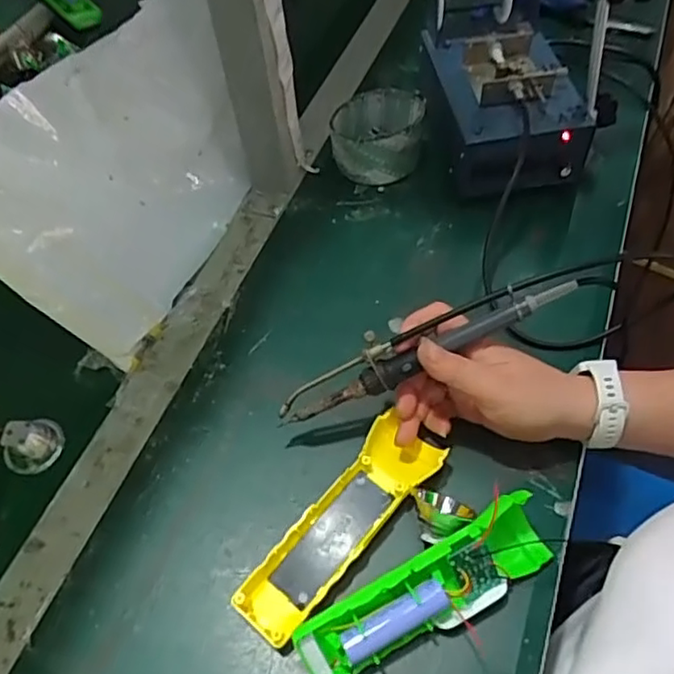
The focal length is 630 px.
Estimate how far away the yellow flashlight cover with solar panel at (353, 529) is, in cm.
41.3
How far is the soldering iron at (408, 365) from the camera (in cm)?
41.2
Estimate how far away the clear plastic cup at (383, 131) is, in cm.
60.2
